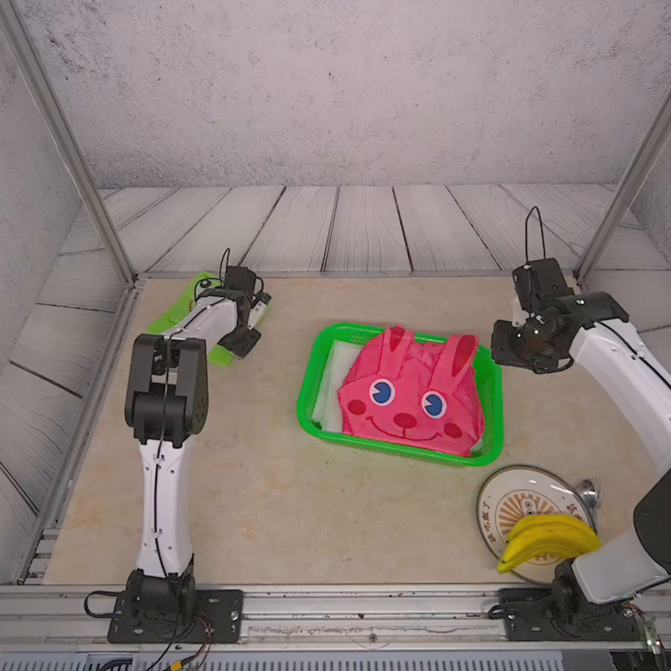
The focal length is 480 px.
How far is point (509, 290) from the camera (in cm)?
121.1
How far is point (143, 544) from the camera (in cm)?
64.4
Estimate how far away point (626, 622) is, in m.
0.73
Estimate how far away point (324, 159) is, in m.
1.03
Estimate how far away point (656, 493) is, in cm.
46.0
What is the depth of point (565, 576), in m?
0.68
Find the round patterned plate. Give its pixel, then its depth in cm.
(512, 493), 86.3 cm
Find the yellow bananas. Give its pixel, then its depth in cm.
(536, 537), 75.0 cm
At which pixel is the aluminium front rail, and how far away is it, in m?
(276, 619), 0.758 m
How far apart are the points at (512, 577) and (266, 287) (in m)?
0.80
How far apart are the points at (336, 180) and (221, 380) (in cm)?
50.5
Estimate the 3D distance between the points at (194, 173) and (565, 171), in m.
0.82
